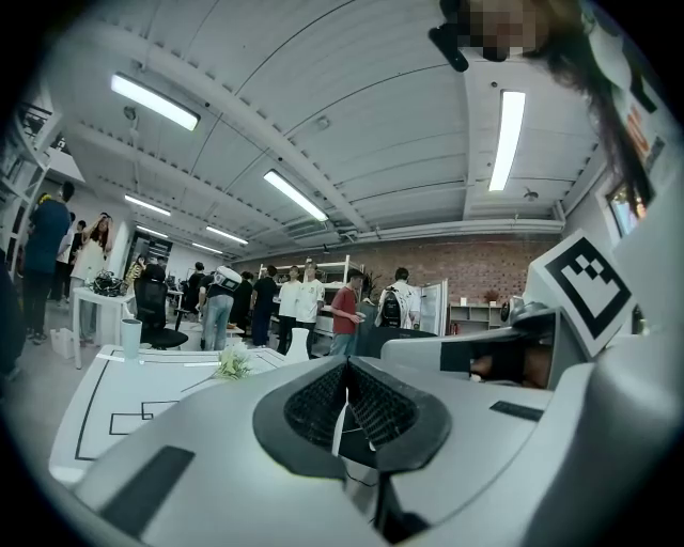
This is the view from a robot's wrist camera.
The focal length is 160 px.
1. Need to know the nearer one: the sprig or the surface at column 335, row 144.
sprig
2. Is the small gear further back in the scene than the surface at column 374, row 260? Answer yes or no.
not in view
